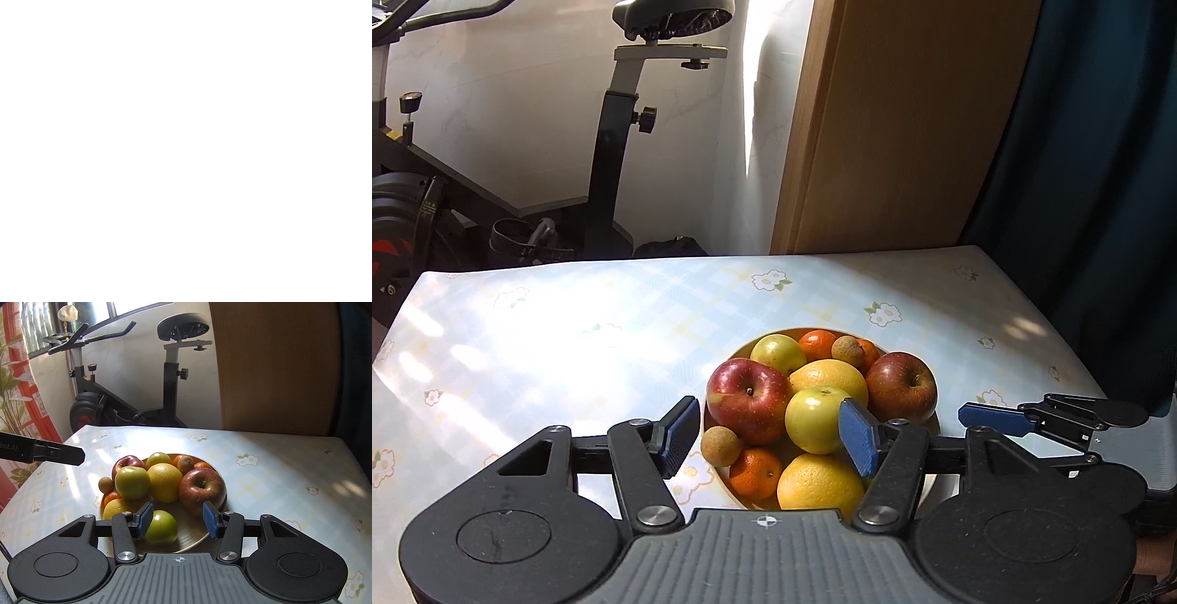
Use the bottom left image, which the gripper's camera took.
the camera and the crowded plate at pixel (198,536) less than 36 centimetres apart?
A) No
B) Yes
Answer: B
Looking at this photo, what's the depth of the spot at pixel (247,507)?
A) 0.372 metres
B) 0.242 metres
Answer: B
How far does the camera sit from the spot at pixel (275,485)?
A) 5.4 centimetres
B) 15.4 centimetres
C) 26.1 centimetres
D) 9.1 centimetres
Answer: C
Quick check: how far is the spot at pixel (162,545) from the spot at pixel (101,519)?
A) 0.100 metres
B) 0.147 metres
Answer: A
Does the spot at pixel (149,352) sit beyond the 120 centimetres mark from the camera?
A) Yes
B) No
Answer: B
